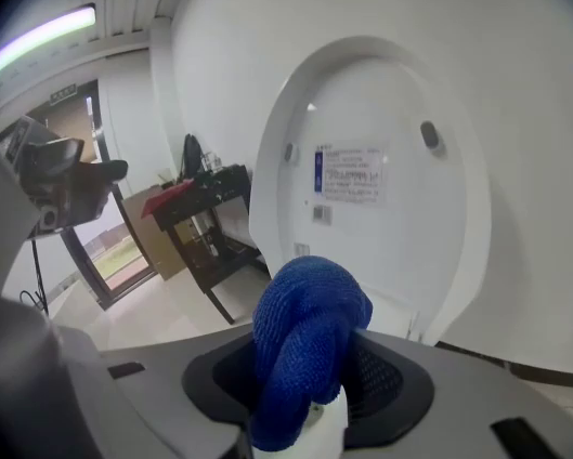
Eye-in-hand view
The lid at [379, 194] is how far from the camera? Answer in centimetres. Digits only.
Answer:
24.2
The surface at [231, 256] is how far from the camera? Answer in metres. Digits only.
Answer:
1.086
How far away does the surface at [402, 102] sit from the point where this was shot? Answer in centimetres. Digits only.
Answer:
17.4
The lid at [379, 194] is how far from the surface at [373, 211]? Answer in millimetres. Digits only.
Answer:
33
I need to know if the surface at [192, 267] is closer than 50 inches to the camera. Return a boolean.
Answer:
True
